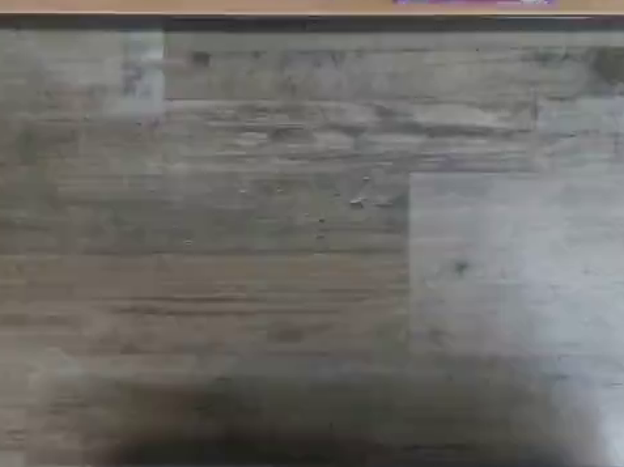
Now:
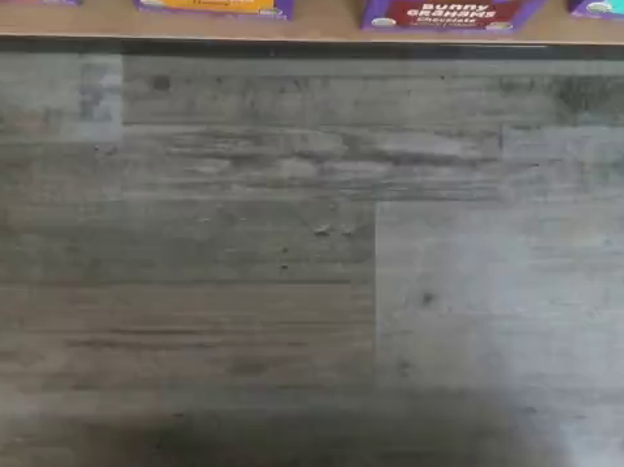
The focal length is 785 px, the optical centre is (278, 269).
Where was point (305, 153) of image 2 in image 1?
[341, 126]
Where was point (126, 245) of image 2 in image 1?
[167, 216]
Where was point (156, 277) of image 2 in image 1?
[196, 247]
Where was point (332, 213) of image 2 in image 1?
[367, 185]
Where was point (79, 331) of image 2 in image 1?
[123, 298]
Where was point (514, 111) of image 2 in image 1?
[549, 82]
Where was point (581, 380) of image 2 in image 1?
[613, 348]
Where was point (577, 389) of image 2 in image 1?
[609, 357]
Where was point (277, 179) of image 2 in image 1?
[314, 152]
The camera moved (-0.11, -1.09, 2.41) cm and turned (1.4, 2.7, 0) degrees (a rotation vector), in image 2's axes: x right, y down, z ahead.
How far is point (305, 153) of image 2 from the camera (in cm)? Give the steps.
In image 1: (341, 126)
Lens distortion: small
Without the rotation = (341, 126) rotated by (-1.4, -2.7, 0) degrees = (304, 146)
Disparity in y = 146 - 153 = -7 px, too small to triangulate
Estimated depth ≈ 77.3 cm
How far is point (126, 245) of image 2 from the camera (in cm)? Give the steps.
In image 1: (167, 216)
Lens distortion: small
Without the rotation = (167, 216) rotated by (-1.4, -2.7, 0) degrees = (129, 235)
Disparity in y = 235 - 245 = -10 px
Pixels from centre = 235 - 269 = -34 px
Depth = (focal length × move down - pixels from centre × move ahead) / disparity = (785 × (-1.09) - (-34) × 2.41) / (-10) = (-855.65 - (-81.94)) / (-10) = -773.71 / (-10) = 77.4 cm
